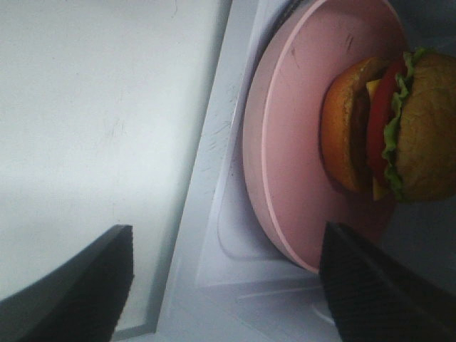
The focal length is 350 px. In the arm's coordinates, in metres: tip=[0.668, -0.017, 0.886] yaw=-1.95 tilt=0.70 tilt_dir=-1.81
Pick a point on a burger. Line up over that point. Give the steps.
Burger: at (399, 129)
Where the gripper would land: (84, 163)
Gap right in the picture ≈ 0.158 m
Gap up in the picture ≈ 0.020 m
Picture right, in the arm's axes = (cos(yaw), sin(yaw)) = (cos(-1.95), sin(-1.95)) = (-0.370, -0.929)
Picture up, in the arm's axes = (-sin(yaw), cos(yaw)) = (0.929, -0.370)
Move = gap right × picture right + gap up × picture up = 0.158 × (-0.370, -0.929) + 0.020 × (0.929, -0.370) = (-0.040, -0.154) m
Goal = tip + move = (0.668, -0.017) + (-0.040, -0.154) = (0.628, -0.171) m
Distance to move = √((-0.040)² + (-0.154)²) = 0.159 m
Lined up to begin with (within 0.02 m)? 0.159 ≥ 0.02, so no
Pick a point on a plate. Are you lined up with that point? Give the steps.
Plate: at (292, 142)
Where the gripper would land: (84, 163)
Gap right in the picture ≈ 0.132 m
Gap up in the picture ≈ 0.004 m
Picture right, in the arm's axes = (cos(yaw), sin(yaw)) = (cos(-1.95), sin(-1.95)) = (-0.370, -0.929)
Picture up, in the arm's axes = (-sin(yaw), cos(yaw)) = (0.929, -0.370)
Move = gap right × picture right + gap up × picture up = 0.132 × (-0.370, -0.929) + 0.004 × (0.929, -0.370) = (-0.045, -0.124) m
Goal = tip + move = (0.668, -0.017) + (-0.045, -0.124) = (0.623, -0.141) m
Distance to move = √((-0.045)² + (-0.124)²) = 0.132 m
Lined up (within 0.02 m)? 0.132 ≥ 0.02, so no
